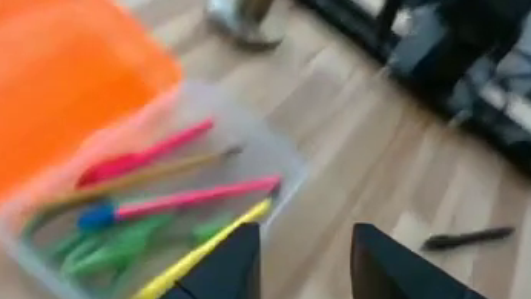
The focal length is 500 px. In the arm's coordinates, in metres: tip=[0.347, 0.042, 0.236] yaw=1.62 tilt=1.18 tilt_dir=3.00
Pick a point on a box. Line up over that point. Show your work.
Box: at (284, 170)
Where the gripper would land: below the picture
Error right in the picture ≈ 0.096 m
Error up in the picture ≈ 0.239 m
Picture right, in the arm's axes = (cos(yaw), sin(yaw)) = (cos(1.62), sin(1.62)) = (-0.049, 0.999)
Picture up, in the arm's axes = (-sin(yaw), cos(yaw)) = (-0.999, -0.049)
Move = error right × picture right + error up × picture up = 0.096 × (-0.049, 0.999) + 0.239 × (-0.999, -0.049) = (-0.243, 0.084) m
New position = tip + move = (0.347, 0.042) + (-0.243, 0.084) = (0.104, 0.126) m
Distance to move = √((-0.243)² + 0.084²) = 0.257 m
Lined up already (within 0.02 m)? 0.257 ≥ 0.02, so no
